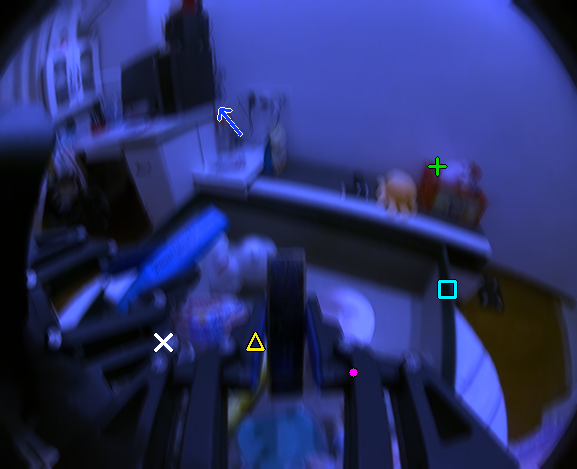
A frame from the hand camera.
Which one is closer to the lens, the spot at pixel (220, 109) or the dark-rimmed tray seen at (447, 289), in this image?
The dark-rimmed tray seen at (447, 289)
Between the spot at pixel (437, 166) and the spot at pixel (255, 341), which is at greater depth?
The spot at pixel (437, 166)
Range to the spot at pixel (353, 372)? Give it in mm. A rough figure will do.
About 63 mm
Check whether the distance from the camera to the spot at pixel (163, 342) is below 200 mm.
Yes
